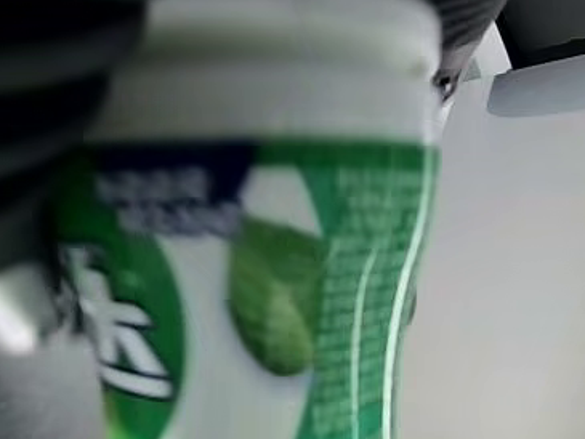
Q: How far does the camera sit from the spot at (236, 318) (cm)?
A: 6.4
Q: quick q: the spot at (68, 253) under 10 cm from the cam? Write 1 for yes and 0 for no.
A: 1
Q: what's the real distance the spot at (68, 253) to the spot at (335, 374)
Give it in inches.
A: 1.6
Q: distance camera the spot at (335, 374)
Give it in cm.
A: 7.3
